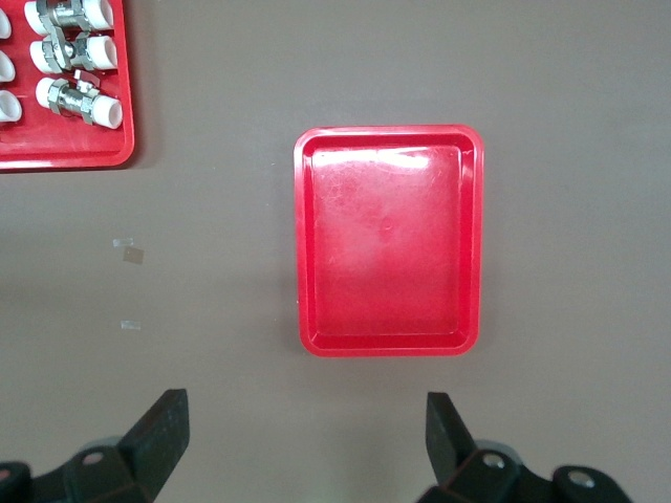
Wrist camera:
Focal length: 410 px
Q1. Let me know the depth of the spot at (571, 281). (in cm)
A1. ~60.9 centimetres

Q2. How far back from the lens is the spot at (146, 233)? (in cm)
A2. ~61.6 centimetres

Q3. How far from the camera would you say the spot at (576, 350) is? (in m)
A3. ~0.624 metres

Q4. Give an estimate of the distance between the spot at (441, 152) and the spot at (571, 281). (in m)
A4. ~0.278 metres

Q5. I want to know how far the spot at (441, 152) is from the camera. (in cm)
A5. ~58.7 centimetres

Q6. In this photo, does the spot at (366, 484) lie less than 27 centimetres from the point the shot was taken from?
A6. No

